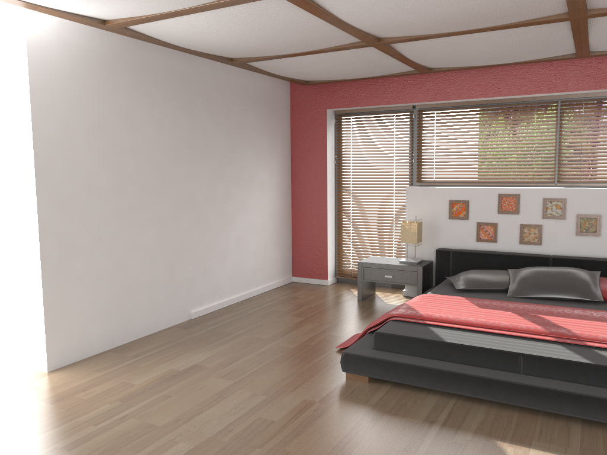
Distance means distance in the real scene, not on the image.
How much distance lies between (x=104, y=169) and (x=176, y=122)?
0.91 metres

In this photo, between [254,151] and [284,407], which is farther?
[254,151]

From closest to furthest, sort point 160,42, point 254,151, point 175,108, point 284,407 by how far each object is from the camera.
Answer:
point 284,407, point 160,42, point 175,108, point 254,151

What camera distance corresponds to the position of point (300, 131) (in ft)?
20.9

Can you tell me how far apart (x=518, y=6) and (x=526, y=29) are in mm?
680

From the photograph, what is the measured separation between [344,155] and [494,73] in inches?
74.0

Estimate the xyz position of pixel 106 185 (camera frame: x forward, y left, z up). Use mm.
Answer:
(4057, 1517, 327)

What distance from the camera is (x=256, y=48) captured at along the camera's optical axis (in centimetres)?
401

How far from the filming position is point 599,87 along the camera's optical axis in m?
4.81

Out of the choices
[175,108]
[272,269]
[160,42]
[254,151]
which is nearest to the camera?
[160,42]

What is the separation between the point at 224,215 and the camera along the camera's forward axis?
5360 mm

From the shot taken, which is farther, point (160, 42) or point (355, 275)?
point (355, 275)

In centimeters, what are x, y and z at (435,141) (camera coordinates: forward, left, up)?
(578, -145, 94)

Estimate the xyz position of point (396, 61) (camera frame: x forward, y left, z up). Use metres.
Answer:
(4.77, -0.84, 1.50)

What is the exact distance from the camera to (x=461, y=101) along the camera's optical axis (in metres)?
5.52

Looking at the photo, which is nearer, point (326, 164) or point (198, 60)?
point (198, 60)

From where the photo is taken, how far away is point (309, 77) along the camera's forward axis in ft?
17.9

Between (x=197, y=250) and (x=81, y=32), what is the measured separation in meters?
2.13

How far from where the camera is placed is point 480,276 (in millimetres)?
4695

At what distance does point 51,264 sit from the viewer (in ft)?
12.0

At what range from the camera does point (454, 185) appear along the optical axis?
5.74 m

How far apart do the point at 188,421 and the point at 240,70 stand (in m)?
3.73

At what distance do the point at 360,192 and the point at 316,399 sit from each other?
3.43 m
